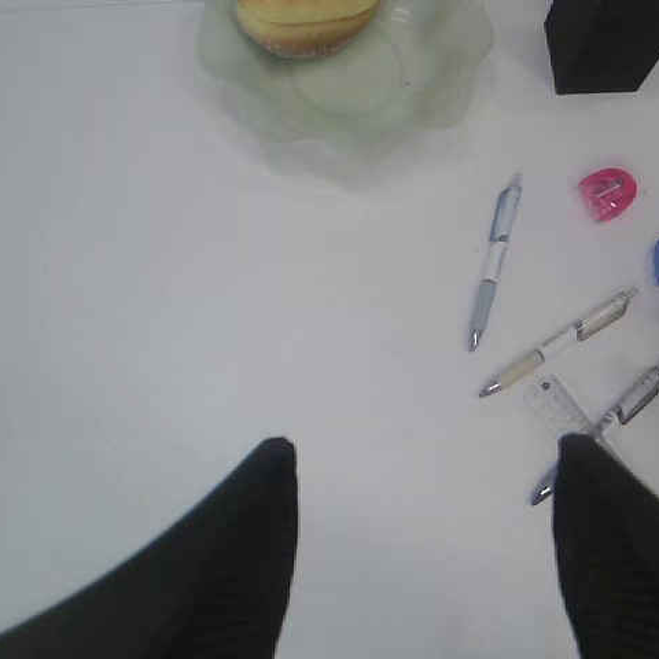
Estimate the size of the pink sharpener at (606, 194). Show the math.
Actual span ≈ 3.9 cm
Opposite edges: (588, 204), (634, 179)
Span in the image = √((634 - 588)² + (204 - 179)²) = 52 px
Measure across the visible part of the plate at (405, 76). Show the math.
Actual span ≈ 19.1 cm
Opposite edges: (214, 76), (475, 76)
Span in the image = 475 - 214 = 261 px
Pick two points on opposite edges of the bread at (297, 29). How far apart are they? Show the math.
Actual span ≈ 9.1 cm
Opposite edges: (243, 29), (361, 29)
Span in the image = 361 - 243 = 118 px
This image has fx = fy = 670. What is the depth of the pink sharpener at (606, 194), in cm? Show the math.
Distance from the camera = focal length × actual span / span in the image = 670 × 3.9 / 52 = 50.2 cm
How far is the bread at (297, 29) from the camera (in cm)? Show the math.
Distance from the camera = focal length × actual span / span in the image = 670 × 9.1 / 118 = 51.7 cm
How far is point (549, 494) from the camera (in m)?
0.472
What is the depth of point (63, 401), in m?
0.461
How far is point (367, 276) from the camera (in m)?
0.504
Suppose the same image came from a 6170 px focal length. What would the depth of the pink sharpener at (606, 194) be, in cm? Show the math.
Distance from the camera = focal length × actual span / span in the image = 6170 × 3.9 / 52 = 462.8 cm
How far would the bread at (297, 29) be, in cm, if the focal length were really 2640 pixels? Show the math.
Distance from the camera = focal length × actual span / span in the image = 2640 × 9.1 / 118 = 203.6 cm
